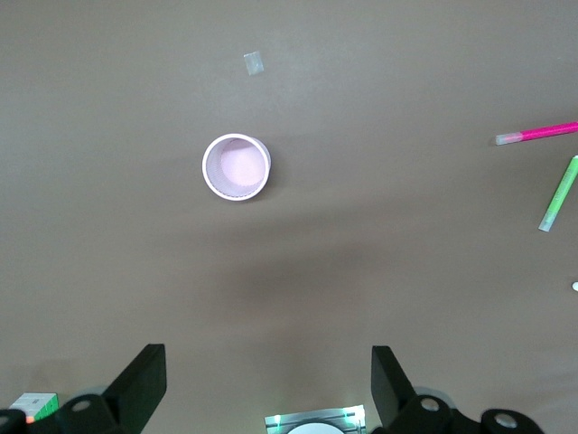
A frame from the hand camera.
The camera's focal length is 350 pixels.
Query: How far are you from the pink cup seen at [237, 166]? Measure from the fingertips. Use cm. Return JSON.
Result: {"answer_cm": 43.5}
